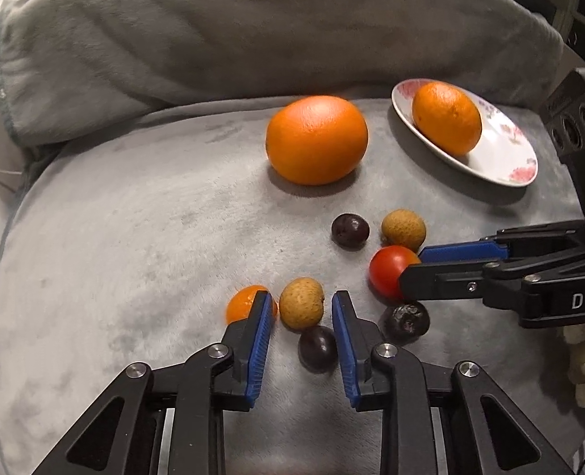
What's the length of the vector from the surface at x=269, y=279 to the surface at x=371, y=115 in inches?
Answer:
They're about 8.1 inches apart.
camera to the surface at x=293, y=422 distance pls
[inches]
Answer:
Roughly 4.5 inches from the viewpoint.
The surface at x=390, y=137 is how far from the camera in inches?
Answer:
The camera is 9.5 inches from the surface at x=390, y=137.
